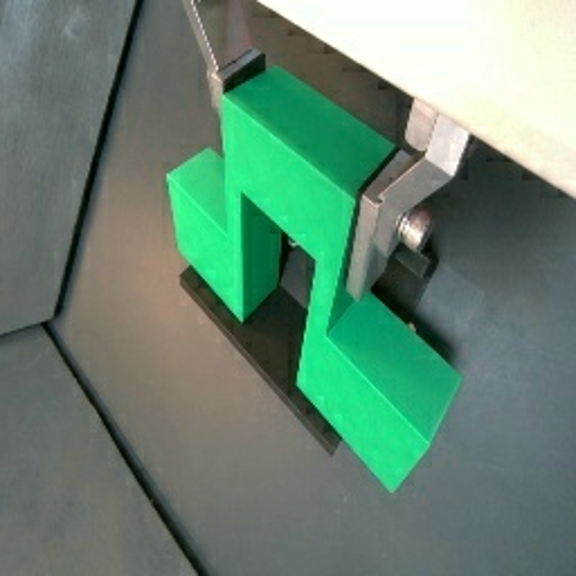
* **true distance the spot at (545, 388) to the spot at (282, 304) (m):** 0.136
* **true distance the spot at (421, 320) to the spot at (75, 424) (m):** 0.295
* **true distance the spot at (462, 93) to the spot at (568, 275) (m):** 0.135
* **farther from camera (the spot at (75, 424) vs the spot at (392, 97)):** spot at (75, 424)
* **the spot at (568, 275) depth (m):** 0.158
* **the spot at (545, 388) depth estimate (m):** 0.163
